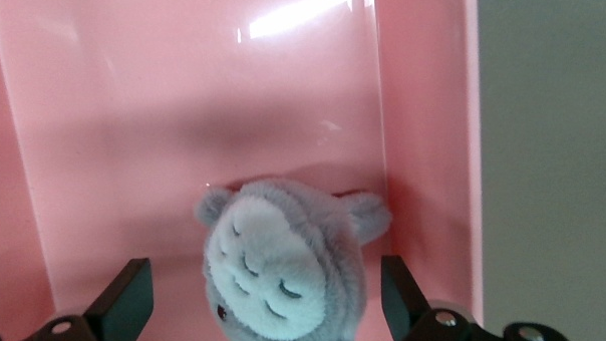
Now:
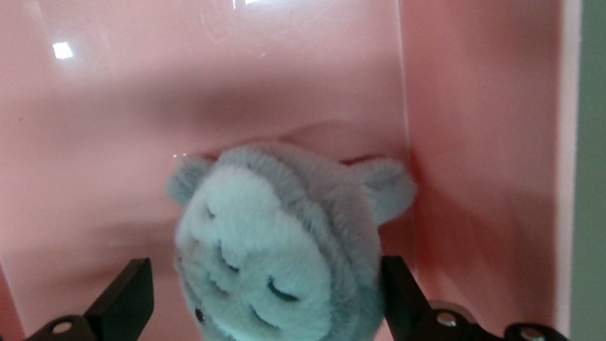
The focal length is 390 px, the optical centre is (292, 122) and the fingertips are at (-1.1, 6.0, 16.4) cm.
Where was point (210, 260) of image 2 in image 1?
[235, 267]
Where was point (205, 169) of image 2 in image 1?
[227, 198]
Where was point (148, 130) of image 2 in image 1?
[181, 163]
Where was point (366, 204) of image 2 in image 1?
[352, 227]
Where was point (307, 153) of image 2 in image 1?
[308, 188]
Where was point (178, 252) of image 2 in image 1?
[207, 262]
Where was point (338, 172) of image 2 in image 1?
[331, 202]
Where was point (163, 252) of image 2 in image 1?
[191, 263]
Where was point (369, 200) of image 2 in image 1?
[354, 225]
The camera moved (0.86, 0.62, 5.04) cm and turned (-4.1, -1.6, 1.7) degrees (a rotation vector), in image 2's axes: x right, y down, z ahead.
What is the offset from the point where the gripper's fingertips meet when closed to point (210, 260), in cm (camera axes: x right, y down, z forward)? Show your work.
Same point in image 1: (235, 267)
Lens distortion: small
Without the rotation = (235, 267) rotated by (4.1, 1.6, -1.7) degrees = (251, 237)
Disparity in x = 251 - 210 = 41 px
Pixels from centre = 251 - 292 = -41 px
Depth = (focal length * move right - pixels from centre * move ahead) / disparity = (390 * 0.86 - (-41) * 5.04) / 41 = (335.4 - (-206.64)) / 41 = 542.04 / 41 = 13.2 cm
Right of the camera = (x - centre x) * depth / focal length = (210 - 292) * 13.2 / 390 = -2.8 cm
Down from the camera = (y - centre y) * depth / focal length = (260 - 122) * 13.2 / 390 = 4.7 cm
From the fingertips = (right, down, depth) - fingertips = (-2.8, 4.7, 13.2) - (-1.1, 6.0, 16.4) = (-1.7, -1.3, -3.2) cm
Is that point where the fingertips would close? maybe
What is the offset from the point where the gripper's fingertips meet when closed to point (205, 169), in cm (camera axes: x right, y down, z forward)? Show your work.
Same point in image 1: (227, 198)
Lens distortion: small
Without the rotation = (227, 198) rotated by (4.1, 1.6, -1.7) degrees = (241, 171)
Disparity in x = 241 - 205 = 36 px
Pixels from centre = 241 - 292 = -51 px
Depth = (focal length * move right - pixels from centre * move ahead) / disparity = (390 * 0.86 - (-51) * 5.04) / 36 = (335.4 - (-257.04)) / 36 = 592.44 / 36 = 16.5 cm
Right of the camera = (x - centre x) * depth / focal length = (205 - 292) * 16.5 / 390 = -3.7 cm
Down from the camera = (y - centre y) * depth / focal length = (169 - 122) * 16.5 / 390 = 2.0 cm
From the fingertips = (right, down, depth) - fingertips = (-3.7, 2.0, 16.5) - (-1.1, 6.0, 16.4) = (-2.6, -4.0, 0.1) cm
Is that point where the fingertips would close? no
